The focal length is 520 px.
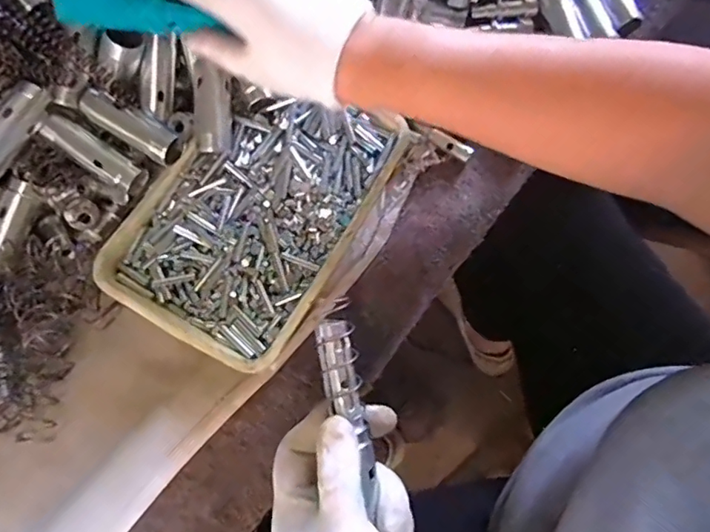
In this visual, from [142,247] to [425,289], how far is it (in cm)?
19.9

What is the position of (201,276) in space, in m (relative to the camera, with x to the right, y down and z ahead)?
(-0.103, 0.007, 0.347)

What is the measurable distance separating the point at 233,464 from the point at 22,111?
10.13 inches

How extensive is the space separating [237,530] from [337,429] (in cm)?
12.5

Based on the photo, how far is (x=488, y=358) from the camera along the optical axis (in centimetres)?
87.7

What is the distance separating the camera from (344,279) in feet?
1.18

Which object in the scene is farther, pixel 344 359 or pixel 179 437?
pixel 179 437

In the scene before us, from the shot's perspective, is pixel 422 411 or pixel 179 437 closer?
pixel 179 437

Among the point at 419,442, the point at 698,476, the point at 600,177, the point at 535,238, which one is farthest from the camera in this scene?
the point at 419,442

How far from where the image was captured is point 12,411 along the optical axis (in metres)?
0.34

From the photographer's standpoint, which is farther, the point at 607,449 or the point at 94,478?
the point at 94,478

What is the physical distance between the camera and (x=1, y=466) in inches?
13.09

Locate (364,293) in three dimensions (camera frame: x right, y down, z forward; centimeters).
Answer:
(0.6, 1.9, 36.1)

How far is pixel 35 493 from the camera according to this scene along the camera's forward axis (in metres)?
0.34

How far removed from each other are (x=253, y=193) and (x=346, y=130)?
78mm

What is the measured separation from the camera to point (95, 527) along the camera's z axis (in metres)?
0.32

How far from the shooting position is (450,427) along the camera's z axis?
925mm

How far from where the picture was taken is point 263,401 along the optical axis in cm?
34.2

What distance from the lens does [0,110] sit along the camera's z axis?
315 mm

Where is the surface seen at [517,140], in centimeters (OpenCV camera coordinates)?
(9.9, -7.6, 31.4)

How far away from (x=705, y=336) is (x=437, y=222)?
36.7cm

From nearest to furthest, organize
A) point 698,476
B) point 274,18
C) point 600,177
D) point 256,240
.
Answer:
point 698,476
point 274,18
point 600,177
point 256,240

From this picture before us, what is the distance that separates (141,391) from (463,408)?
69.6 cm
